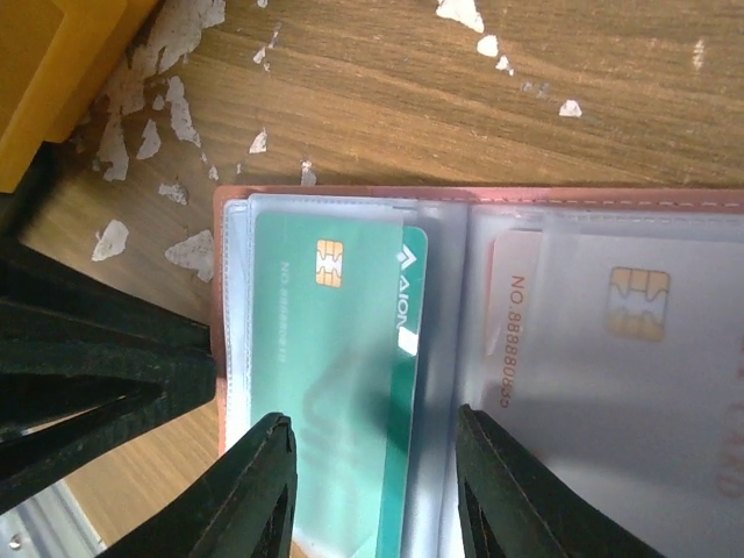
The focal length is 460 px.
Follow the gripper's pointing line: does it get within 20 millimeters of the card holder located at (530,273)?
no

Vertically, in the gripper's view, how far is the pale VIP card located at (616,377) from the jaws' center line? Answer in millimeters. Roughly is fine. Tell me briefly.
Around 23 millimeters up, I think.

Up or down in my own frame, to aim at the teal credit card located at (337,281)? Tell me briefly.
Up, in the image.

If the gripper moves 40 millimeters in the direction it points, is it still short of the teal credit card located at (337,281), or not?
no

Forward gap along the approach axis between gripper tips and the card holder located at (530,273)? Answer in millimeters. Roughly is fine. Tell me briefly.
Approximately 6 millimeters.

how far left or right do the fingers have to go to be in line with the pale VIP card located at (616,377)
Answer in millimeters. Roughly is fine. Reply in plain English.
41 millimeters to the right to line up with the pale VIP card located at (616,377).

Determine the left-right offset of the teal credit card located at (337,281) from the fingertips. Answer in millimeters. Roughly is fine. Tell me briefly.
About 9 millimeters to the left, I think.

